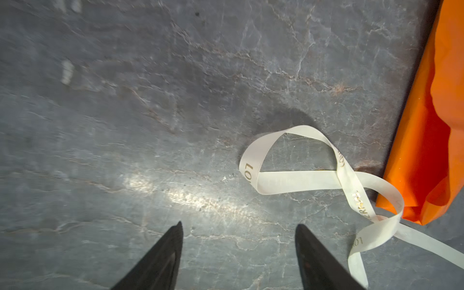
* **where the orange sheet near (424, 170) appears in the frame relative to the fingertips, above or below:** above
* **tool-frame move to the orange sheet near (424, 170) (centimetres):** 27.6 right, 5.1 down, 12.8 forward
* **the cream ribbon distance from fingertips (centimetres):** 12.0
